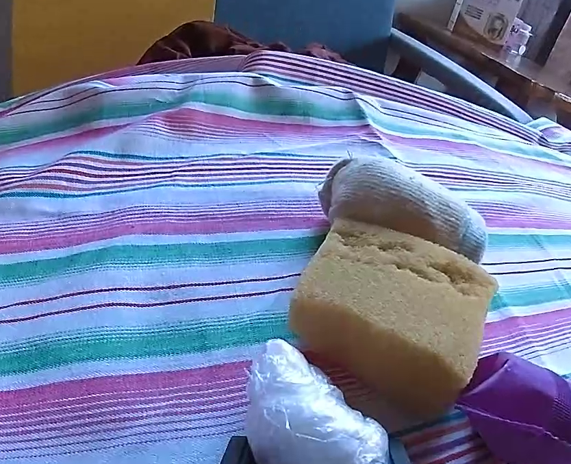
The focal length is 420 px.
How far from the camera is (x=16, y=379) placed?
11.6 centimetres

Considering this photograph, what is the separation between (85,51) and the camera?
26.60 inches

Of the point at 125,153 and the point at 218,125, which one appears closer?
the point at 125,153

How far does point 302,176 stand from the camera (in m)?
0.246

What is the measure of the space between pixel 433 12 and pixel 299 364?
1349 millimetres

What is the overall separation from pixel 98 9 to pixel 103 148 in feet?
2.000

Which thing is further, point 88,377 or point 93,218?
point 93,218

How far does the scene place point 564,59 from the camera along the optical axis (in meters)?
1.186

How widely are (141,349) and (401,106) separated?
31.7 centimetres

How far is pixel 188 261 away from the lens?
175 millimetres

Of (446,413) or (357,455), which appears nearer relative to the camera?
(357,455)

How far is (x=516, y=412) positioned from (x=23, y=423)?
0.509ft

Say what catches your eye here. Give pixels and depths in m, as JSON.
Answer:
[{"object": "sponge", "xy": [389, 320], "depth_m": 0.125}]

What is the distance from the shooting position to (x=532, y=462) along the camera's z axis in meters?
0.104

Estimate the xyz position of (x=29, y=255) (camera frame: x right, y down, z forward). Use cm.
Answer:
(-11.3, 0.4, 16.2)

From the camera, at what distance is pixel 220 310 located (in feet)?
0.516

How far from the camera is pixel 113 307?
0.489 ft

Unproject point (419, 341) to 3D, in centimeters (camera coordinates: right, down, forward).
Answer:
(4.0, 3.2, 11.8)
